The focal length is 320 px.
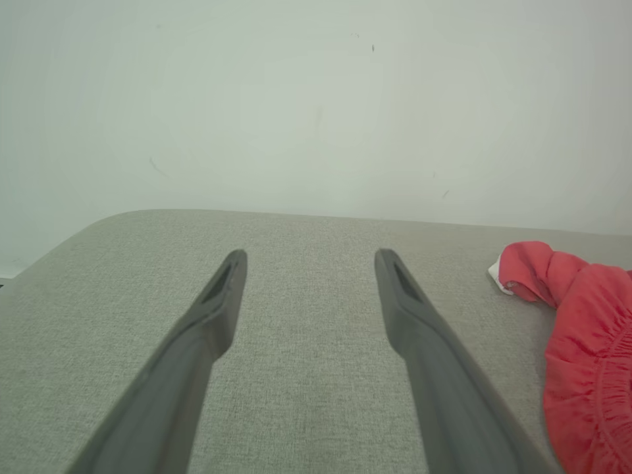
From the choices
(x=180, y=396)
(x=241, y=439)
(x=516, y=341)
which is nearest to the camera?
(x=180, y=396)

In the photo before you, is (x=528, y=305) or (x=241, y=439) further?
(x=528, y=305)

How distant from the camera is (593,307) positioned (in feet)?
0.784

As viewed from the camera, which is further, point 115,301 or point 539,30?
point 539,30

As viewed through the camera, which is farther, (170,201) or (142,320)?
(170,201)

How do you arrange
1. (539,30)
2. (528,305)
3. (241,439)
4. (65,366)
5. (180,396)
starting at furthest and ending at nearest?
1. (539,30)
2. (528,305)
3. (65,366)
4. (241,439)
5. (180,396)

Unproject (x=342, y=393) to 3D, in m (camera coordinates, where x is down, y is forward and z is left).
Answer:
(0.110, 0.219, -0.019)

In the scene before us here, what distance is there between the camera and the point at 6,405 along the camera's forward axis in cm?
19.2

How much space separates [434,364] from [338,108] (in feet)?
1.928

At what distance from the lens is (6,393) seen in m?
0.201

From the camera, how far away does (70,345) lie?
239mm

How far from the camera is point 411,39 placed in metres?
0.554

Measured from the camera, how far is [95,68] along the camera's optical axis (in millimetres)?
559

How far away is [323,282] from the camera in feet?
1.059

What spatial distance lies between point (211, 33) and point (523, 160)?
24.78 inches

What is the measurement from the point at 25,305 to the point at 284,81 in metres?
0.504

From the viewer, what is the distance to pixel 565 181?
25.73 inches

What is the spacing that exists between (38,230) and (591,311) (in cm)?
95.4

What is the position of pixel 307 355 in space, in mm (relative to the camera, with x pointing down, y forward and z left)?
(92, 245, 7)

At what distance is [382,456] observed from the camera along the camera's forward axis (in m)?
0.184

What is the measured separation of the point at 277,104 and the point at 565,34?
1.689 ft

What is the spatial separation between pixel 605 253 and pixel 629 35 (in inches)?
16.59

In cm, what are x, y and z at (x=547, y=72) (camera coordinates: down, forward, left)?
(-29.6, 57.4, -41.5)
